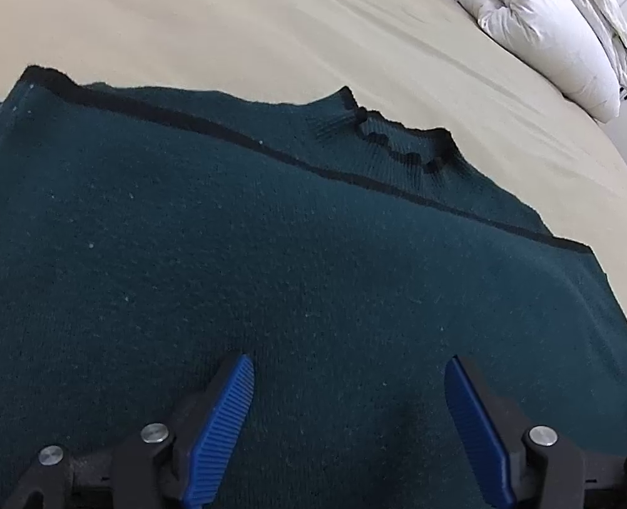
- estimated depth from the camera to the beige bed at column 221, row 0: 0.31 metres
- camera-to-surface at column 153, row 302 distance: 0.12 metres
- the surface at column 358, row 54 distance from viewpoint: 0.36 metres
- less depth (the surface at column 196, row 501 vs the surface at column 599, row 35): The surface at column 196, row 501
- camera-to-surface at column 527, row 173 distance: 0.40 metres
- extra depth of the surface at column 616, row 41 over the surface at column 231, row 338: 0.67 metres
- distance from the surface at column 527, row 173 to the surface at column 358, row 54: 0.24 metres
